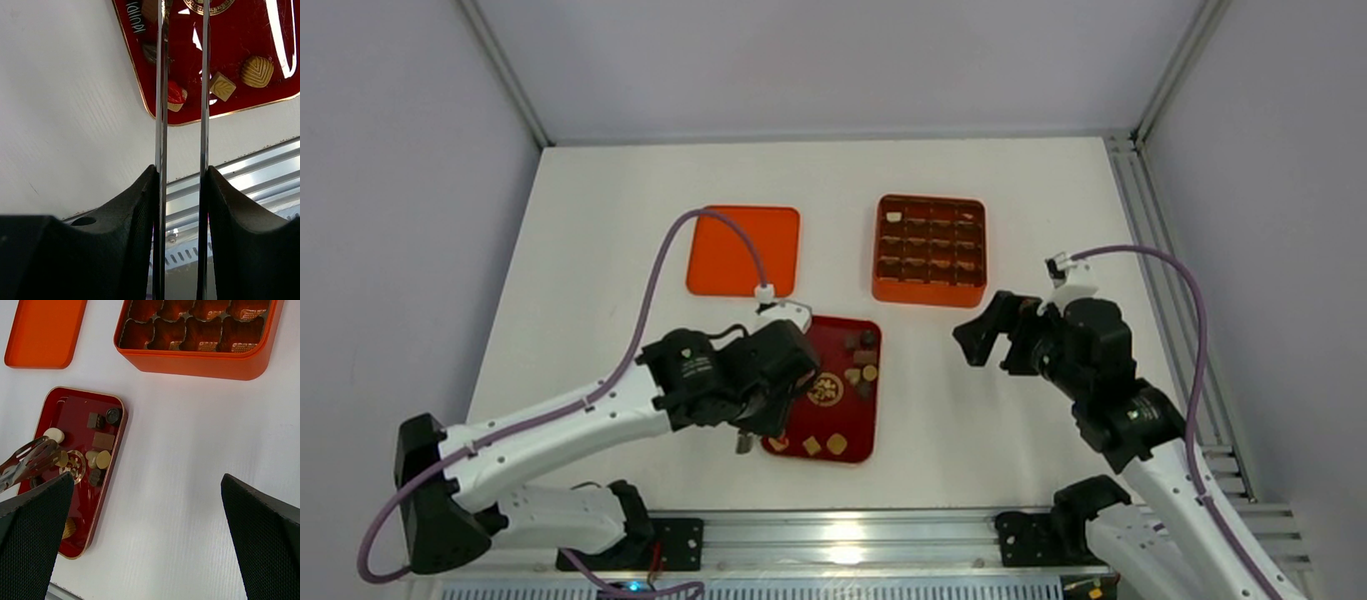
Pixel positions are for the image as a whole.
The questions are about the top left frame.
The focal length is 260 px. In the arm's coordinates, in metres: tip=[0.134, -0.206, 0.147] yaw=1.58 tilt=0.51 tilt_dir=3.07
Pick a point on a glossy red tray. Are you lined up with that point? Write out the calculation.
Glossy red tray: at (245, 28)
Spot straight below the gripper: (175, 116)
Offset right in the picture: about 0.067 m
Offset up in the picture: about 0.083 m
Picture right, in the arm's axes = (cos(yaw), sin(yaw)) = (cos(1.58), sin(1.58)) = (-0.009, 1.000)
Picture up, in the arm's axes = (-sin(yaw), cos(yaw)) = (-1.000, -0.009)
Move = offset right * picture right + offset up * picture up = 0.067 * (-0.009, 1.000) + 0.083 * (-1.000, -0.009) = (-0.084, 0.066) m
Target = tip + move = (0.134, -0.206) + (-0.084, 0.066) = (0.050, -0.140) m
Length of the move = sqrt((-0.084)^2 + 0.066^2) = 0.107 m
Lined up (within 0.02 m)? 0.107 >= 0.02, so no
